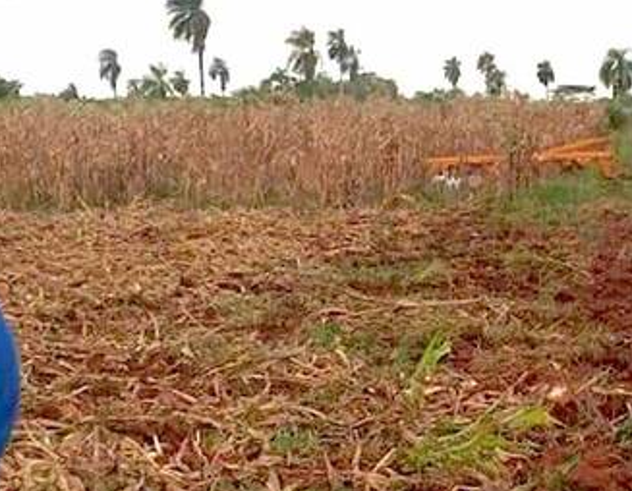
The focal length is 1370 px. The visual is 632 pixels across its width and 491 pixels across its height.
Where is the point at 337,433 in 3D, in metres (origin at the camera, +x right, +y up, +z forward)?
(0.09, -0.77, 5.63)

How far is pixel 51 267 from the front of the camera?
406 inches

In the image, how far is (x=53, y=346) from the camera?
24.4ft

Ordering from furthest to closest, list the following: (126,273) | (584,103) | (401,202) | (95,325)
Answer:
(584,103), (401,202), (126,273), (95,325)

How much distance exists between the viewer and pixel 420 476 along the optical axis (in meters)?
5.06

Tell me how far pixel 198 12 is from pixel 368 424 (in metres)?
58.3

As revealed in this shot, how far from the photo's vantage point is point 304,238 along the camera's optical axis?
12.3 meters

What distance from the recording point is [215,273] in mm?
9993

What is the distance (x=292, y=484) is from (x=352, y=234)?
25.0ft

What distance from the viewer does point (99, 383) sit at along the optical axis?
260 inches

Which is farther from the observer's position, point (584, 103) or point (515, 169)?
point (584, 103)

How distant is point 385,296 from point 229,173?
24.4ft

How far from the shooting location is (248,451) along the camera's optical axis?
17.9ft

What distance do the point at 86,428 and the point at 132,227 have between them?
7.43 meters

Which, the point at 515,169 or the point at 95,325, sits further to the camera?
the point at 515,169

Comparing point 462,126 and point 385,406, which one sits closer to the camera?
point 385,406

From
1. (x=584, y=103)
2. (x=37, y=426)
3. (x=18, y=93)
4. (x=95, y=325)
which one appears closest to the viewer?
(x=37, y=426)

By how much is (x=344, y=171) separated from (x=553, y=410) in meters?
10.3

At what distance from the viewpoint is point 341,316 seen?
321 inches

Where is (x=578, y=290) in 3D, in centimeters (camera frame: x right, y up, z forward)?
(172, -30, 900)

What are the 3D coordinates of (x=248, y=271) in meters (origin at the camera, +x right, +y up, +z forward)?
(-0.50, -0.19, 10.11)

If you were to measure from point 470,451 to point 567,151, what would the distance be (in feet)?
38.8

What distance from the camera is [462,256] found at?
1077cm
